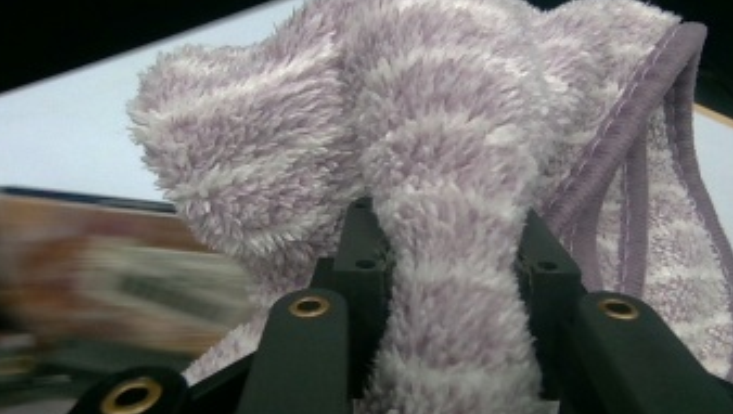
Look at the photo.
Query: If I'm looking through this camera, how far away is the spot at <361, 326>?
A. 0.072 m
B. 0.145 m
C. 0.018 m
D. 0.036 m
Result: A
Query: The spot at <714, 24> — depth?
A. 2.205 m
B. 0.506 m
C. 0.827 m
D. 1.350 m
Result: D
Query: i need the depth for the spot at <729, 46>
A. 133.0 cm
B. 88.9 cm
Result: A
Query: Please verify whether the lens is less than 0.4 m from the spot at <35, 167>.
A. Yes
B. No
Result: A
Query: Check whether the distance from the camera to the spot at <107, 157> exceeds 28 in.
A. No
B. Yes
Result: A
